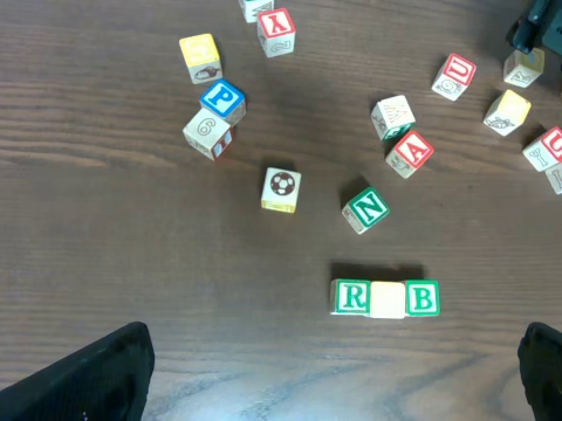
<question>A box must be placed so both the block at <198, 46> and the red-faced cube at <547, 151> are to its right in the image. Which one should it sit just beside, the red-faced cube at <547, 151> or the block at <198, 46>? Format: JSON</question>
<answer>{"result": "the block"}</answer>
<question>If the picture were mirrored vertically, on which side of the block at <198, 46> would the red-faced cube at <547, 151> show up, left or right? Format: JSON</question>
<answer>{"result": "right"}</answer>
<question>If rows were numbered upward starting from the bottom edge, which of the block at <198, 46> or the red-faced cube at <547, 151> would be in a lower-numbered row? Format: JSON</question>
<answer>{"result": "the red-faced cube"}</answer>
